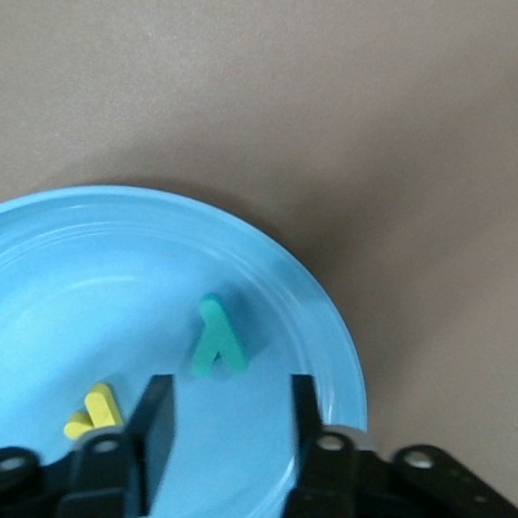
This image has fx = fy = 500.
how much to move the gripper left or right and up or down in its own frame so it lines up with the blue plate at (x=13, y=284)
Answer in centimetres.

left: 8.7 cm, up: 3.2 cm

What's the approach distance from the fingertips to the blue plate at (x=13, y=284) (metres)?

0.033 m

